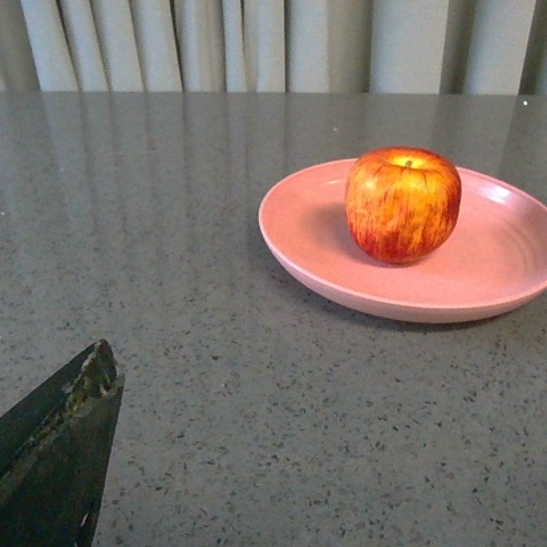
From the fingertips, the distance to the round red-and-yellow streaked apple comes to 20.6 centimeters.
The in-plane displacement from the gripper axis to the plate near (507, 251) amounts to 13.8 centimeters right and 11.0 centimeters down.
